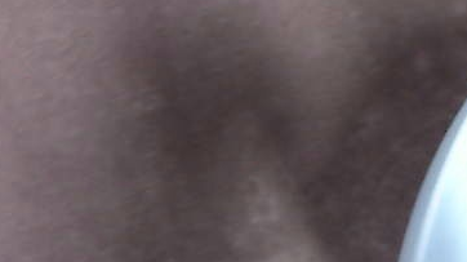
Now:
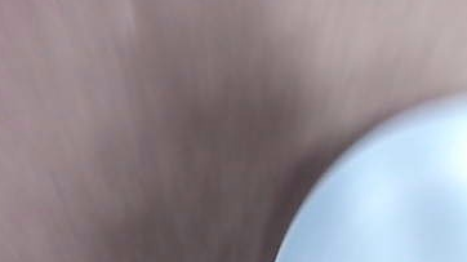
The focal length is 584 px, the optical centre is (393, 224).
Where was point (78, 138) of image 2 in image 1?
[90, 37]
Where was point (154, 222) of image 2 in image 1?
[168, 119]
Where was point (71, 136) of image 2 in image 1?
[84, 35]
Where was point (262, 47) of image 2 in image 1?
out of view
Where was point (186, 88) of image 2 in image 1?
out of view
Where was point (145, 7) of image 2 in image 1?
out of view
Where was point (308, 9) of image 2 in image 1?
out of view
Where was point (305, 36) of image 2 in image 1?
out of view
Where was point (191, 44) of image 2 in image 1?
out of view
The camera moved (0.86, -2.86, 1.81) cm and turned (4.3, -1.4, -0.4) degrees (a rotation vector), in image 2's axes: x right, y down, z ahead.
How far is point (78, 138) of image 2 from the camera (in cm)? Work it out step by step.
Match in image 1: (90, 37)
Lens distortion: small
With the camera's turn undone = (90, 37) rotated by (-4.3, 1.4, 0.4) degrees = (115, 84)
Parallax in y = 84 − 138 = -54 px
Pixels from centre = 84 − 224 = -140 px
Depth = (focal length × move down − pixels from centre × move ahead) ÷ parallax = (584 × (-2.86) − (-140) × 1.81) ÷ (-54) = (-1670.24 − (-253.4)) ÷ (-54) = -1416.84 ÷ (-54) = 26.2 cm
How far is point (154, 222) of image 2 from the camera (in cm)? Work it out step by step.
Match in image 1: (168, 119)
Lens distortion: small
With the camera's turn undone = (168, 119) rotated by (-4.3, 1.4, 0.4) degrees = (187, 163)
Parallax in y = 163 − 222 = -59 px
Pixels from centre = 163 − 224 = -61 px
Depth = (focal length × move down − pixels from centre × move ahead) ÷ parallax = (584 × (-2.86) − (-61) × 1.81) ÷ (-59) = (-1670.24 − (-110.41)) ÷ (-59) = -1559.83 ÷ (-59) = 26.4 cm
